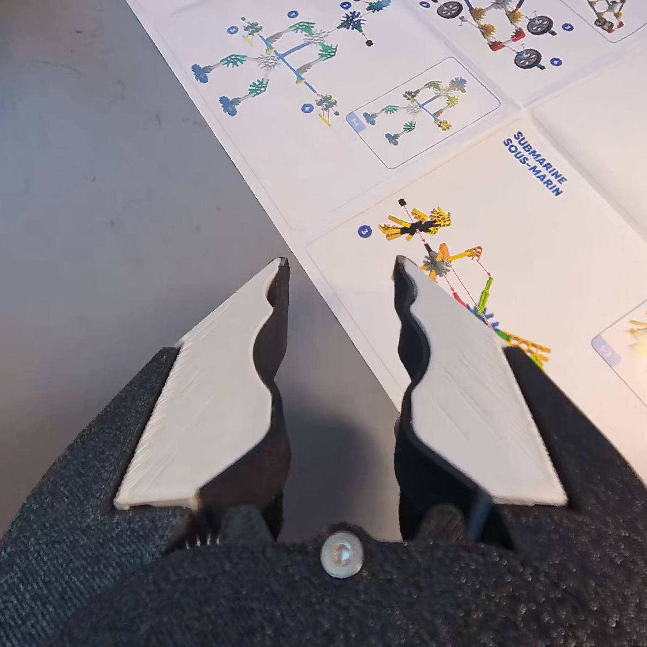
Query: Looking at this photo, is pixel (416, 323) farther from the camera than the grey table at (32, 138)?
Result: No.
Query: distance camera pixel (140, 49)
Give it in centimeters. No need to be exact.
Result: 24 cm.
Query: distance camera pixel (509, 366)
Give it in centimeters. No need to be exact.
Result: 9 cm.
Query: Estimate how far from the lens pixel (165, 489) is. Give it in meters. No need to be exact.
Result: 0.07 m.
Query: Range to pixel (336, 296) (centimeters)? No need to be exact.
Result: 18 cm.
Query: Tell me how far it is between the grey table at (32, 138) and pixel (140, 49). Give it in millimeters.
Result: 83 mm.
